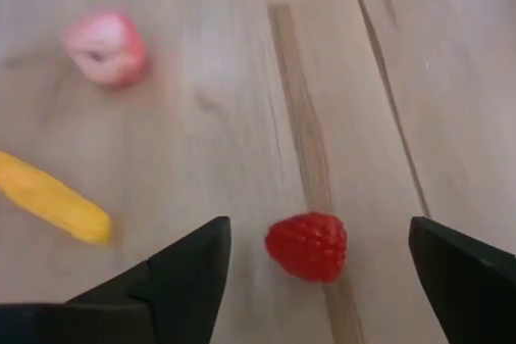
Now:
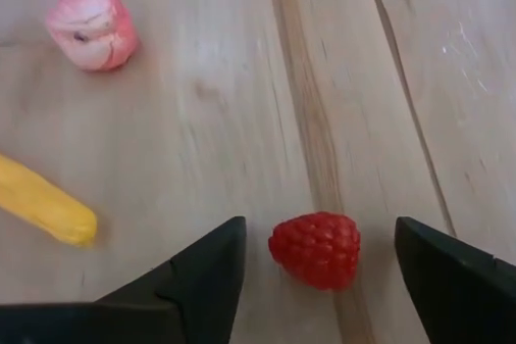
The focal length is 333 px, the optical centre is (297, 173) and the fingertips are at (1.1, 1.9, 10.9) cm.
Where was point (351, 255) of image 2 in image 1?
[338, 251]
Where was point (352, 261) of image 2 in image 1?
[339, 256]
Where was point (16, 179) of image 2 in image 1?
[39, 185]
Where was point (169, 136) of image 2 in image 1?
[175, 144]
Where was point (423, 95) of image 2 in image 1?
[409, 108]
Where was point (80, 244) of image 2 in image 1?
[96, 242]
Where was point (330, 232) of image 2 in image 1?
[320, 230]
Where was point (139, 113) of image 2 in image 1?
[147, 124]
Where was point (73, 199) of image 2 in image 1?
[90, 202]
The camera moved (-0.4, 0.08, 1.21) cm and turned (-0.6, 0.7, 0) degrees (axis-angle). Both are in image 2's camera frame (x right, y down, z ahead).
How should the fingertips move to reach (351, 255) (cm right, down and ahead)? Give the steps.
In image 1: (338, 251)
Lens distortion: small
With the camera's turn undone = (338, 251) rotated by (0.6, -0.7, 0) degrees = (334, 247)
Disparity in x = 334 − 351 = -17 px
Pixels from centre = 334 − 297 = 37 px
Depth = (focal length × move right − pixels from centre × move ahead) / disparity = (333 × (-0.4) − 37 × 1.21) / (-17) = (-133.2 − 44.77) / (-17) = -177.97 / (-17) = 10.5 cm
Right of the camera = (x − centre x) × depth / focal length = (351 − 297) × 10.5 / 333 = 1.7 cm
Down from the camera = (y − centre y) × depth / focal length = (255 − 173) × 10.5 / 333 = 2.6 cm
Offset = (right, down, depth) − fingertips = (1.7, 2.6, 10.5) − (1.1, 1.9, 10.9) = (0.6, 0.7, -0.4) cm
Would closing now pinch that exact spot? yes
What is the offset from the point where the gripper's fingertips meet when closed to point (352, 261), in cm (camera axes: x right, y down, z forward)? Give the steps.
In image 1: (339, 256)
Lens distortion: small
With the camera's turn undone = (339, 256) rotated by (0.6, -0.7, 0) degrees = (335, 252)
Disparity in x = 335 − 352 = -17 px
Pixels from centre = 335 − 297 = 38 px
Depth = (focal length × move right − pixels from centre × move ahead) / disparity = (333 × (-0.4) − 38 × 1.21) / (-17) = (-133.2 − 45.98) / (-17) = -179.18 / (-17) = 10.5 cm
Right of the camera = (x − centre x) × depth / focal length = (352 − 297) × 10.5 / 333 = 1.7 cm
Down from the camera = (y − centre y) × depth / focal length = (261 − 173) × 10.5 / 333 = 2.8 cm
Offset = (right, down, depth) − fingertips = (1.7, 2.8, 10.5) − (1.1, 1.9, 10.9) = (0.6, 0.9, -0.4) cm
Would closing now pinch that exact spot? yes
